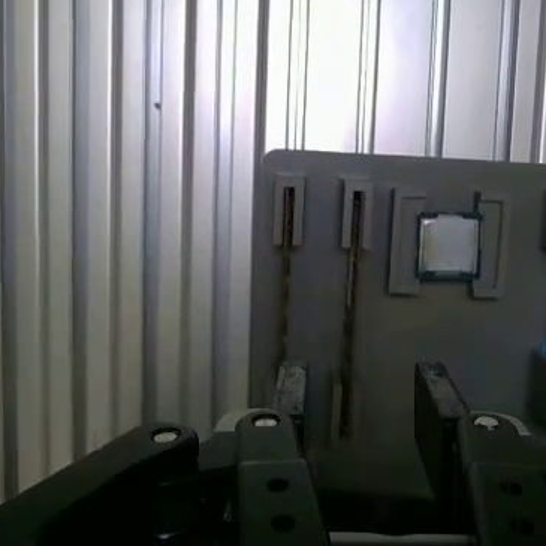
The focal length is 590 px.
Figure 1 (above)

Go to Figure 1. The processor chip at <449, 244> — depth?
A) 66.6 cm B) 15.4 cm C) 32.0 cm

C

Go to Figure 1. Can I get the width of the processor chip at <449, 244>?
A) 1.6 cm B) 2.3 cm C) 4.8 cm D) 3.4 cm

D

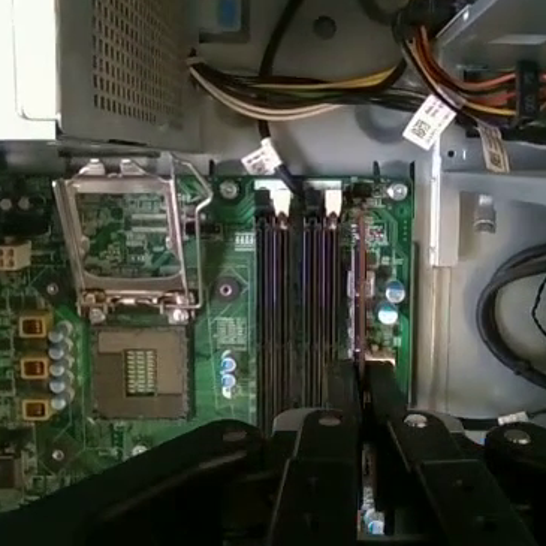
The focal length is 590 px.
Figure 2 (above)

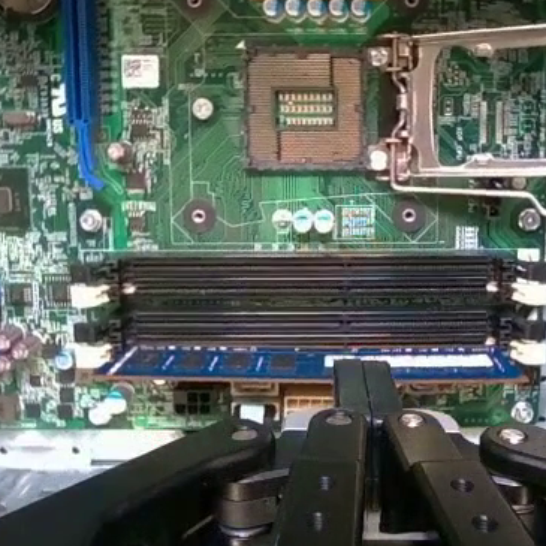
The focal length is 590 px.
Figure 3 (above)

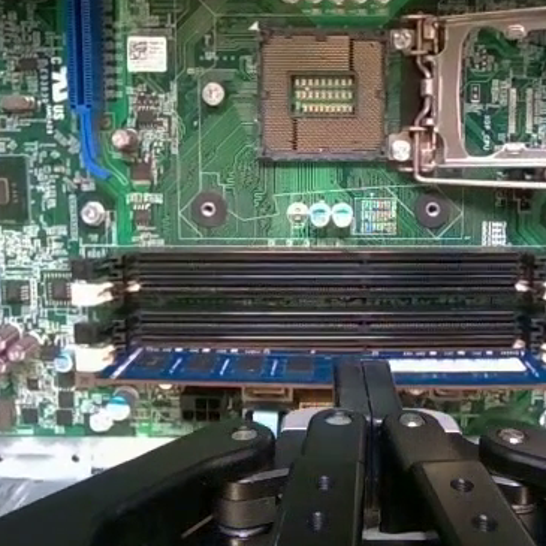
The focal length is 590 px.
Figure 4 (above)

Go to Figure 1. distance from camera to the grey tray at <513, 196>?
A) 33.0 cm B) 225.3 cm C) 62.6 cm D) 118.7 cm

A

